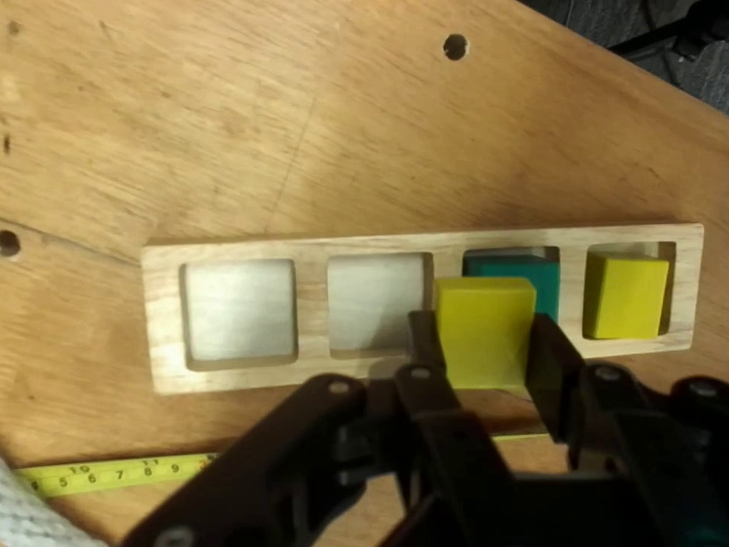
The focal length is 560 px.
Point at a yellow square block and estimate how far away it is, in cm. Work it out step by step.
Location: (623, 278)
Edge pixels: (621, 337), (628, 256)
Span in the image = √((628 − 621)² + (337 − 256)²) = 81 px
Physical span ≈ 3.3 cm
Distance from the camera = focal length × physical span ÷ span in the image = 560 × 3.3 ÷ 81 = 22.8 cm
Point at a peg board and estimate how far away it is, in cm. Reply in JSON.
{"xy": [184, 374], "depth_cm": 19.6}
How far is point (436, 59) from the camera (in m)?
0.20
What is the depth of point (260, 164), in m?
0.20
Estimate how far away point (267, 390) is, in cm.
21.5
